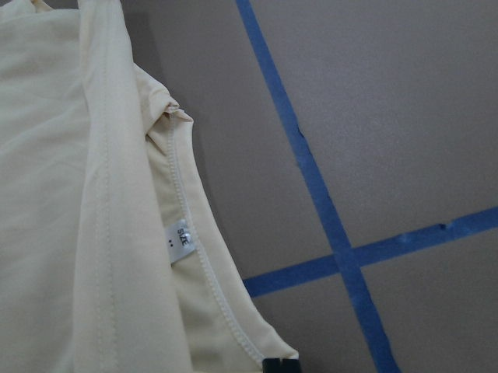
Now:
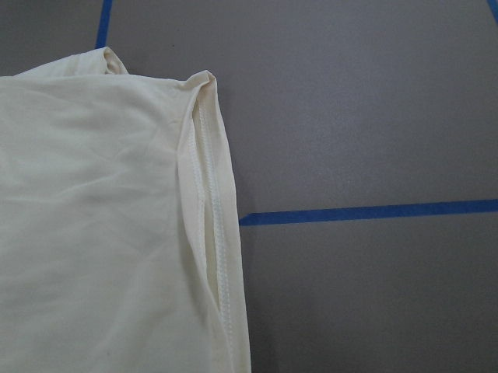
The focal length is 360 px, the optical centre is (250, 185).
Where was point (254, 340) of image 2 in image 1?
out of view
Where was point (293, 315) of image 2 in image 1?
out of view
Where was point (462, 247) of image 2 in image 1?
out of view
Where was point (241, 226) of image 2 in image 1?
out of view
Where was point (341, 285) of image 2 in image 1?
out of view
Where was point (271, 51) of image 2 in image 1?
out of view
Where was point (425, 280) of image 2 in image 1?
out of view
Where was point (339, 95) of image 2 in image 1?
out of view
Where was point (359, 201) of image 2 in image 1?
out of view
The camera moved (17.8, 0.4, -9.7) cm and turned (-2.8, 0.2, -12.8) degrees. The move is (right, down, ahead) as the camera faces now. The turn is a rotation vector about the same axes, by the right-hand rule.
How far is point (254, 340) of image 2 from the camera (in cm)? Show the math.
Match in image 1: out of view, so can't triangulate
Depth ≈ 24.3 cm
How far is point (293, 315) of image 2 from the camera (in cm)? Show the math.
Match in image 1: out of view, so can't triangulate
Depth ≈ 24.8 cm
